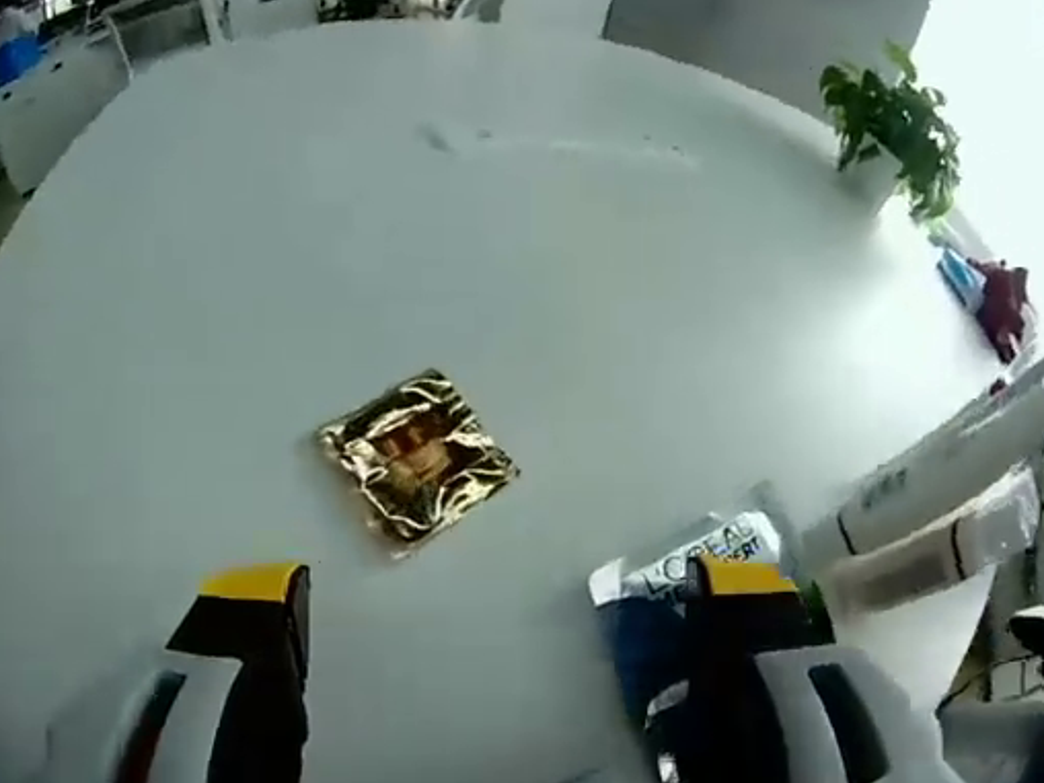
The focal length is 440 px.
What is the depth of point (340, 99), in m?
0.365
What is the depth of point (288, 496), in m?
0.153
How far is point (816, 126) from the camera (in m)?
0.939
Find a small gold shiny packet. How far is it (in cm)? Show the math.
Position in the image: (422, 459)
Endpoints: (360, 492), (475, 419)
Span in pixels = sqrt((475 - 360)^2 + (492 - 419)^2) = 136 px
Actual span ≈ 5.7 cm
Distance = focal length * actual span / span in pixels = 440 * 5.7 / 136 = 18.4 cm
